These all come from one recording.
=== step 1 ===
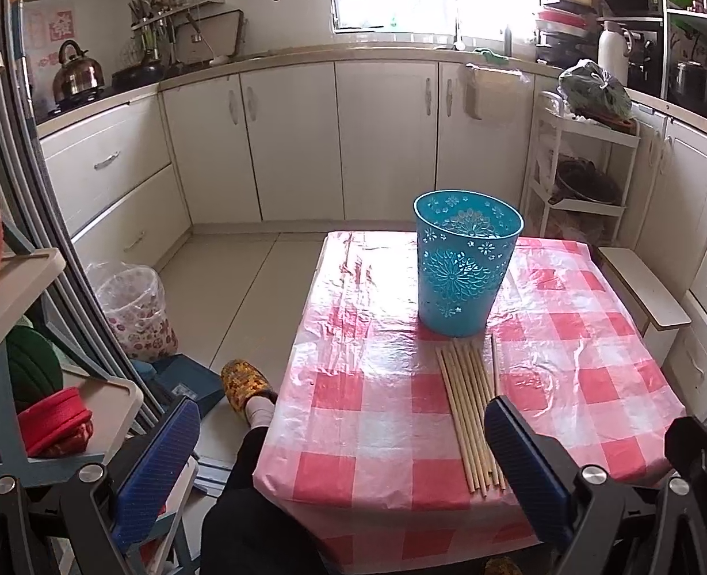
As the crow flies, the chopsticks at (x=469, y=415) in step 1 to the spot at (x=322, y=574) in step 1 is 9 inches.
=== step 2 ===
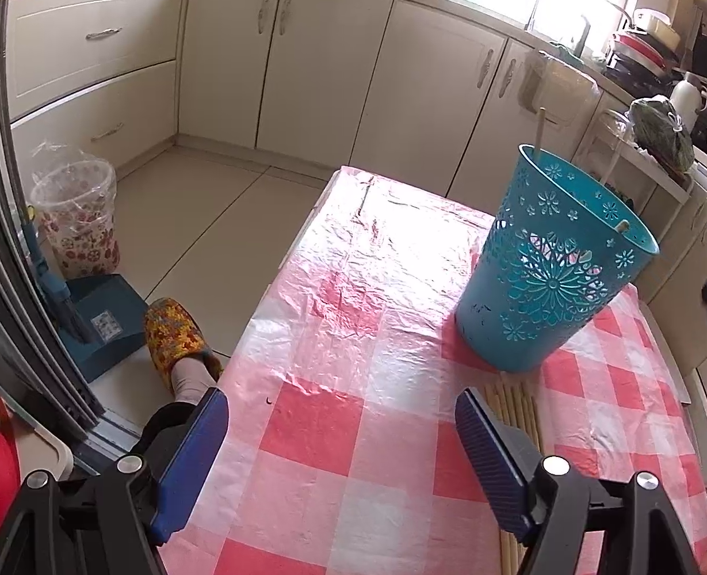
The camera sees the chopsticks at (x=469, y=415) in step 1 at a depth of 14 inches.
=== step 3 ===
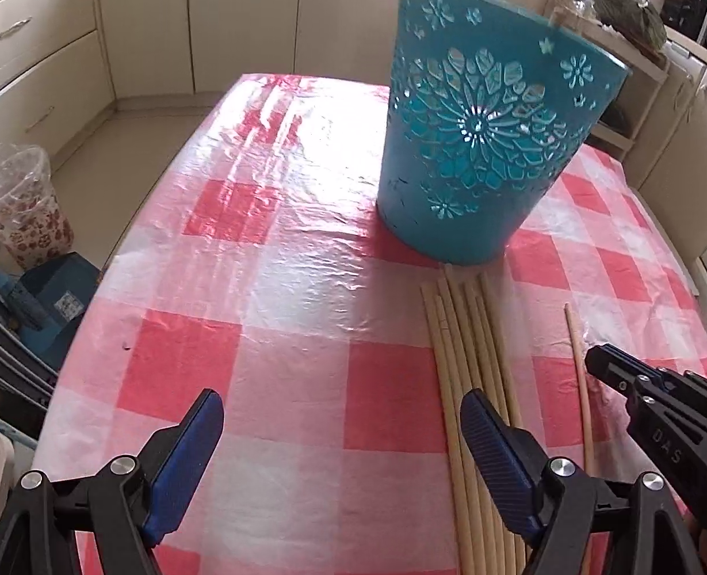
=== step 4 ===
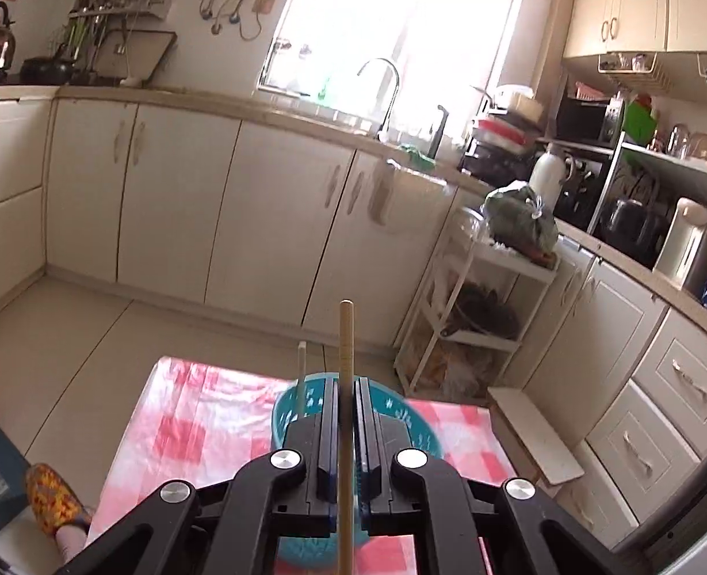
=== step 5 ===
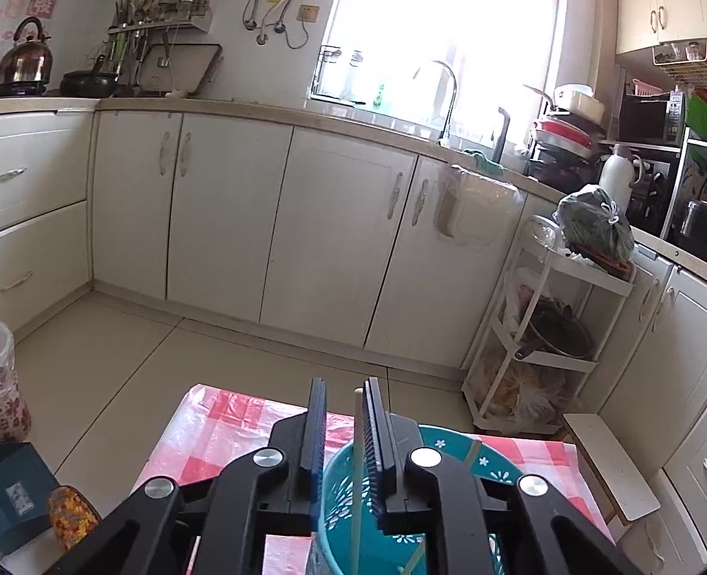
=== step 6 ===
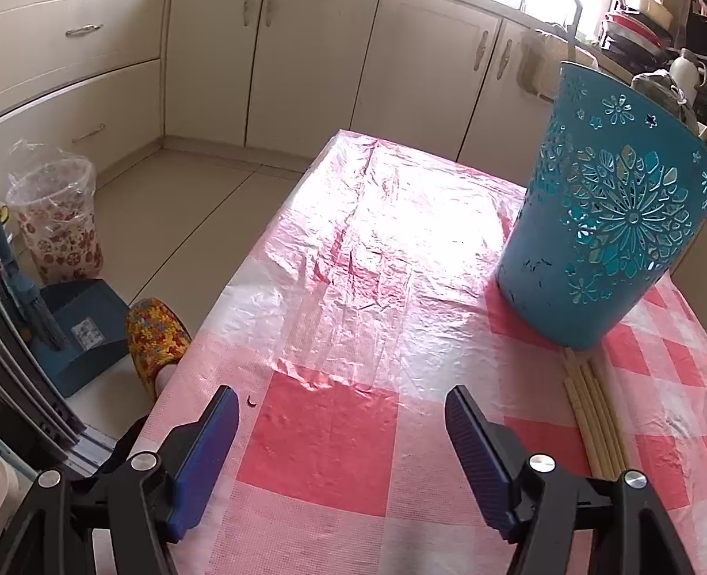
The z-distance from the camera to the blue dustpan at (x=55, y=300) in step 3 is 23 inches.
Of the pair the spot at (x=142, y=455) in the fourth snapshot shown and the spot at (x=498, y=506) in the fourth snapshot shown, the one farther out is the spot at (x=142, y=455) in the fourth snapshot shown.
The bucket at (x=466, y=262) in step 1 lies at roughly 15 inches from the camera.
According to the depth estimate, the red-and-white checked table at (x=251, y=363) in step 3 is 6 inches from the camera.
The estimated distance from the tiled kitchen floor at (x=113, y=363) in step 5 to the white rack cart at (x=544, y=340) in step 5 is 52 inches.
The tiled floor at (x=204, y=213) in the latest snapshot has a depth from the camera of 38 inches.
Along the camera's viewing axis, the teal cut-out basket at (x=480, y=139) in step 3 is 6 inches out.
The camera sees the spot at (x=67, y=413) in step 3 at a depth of 5 inches.
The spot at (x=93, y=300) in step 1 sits 17 inches from the camera.
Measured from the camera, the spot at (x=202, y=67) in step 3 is 39 inches away.
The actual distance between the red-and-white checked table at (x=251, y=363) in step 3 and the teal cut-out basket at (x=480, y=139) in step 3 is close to 6 inches.
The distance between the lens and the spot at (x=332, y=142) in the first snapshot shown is 51 inches.
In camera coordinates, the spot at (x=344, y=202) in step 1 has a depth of 57 inches.
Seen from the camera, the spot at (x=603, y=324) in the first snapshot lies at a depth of 18 inches.
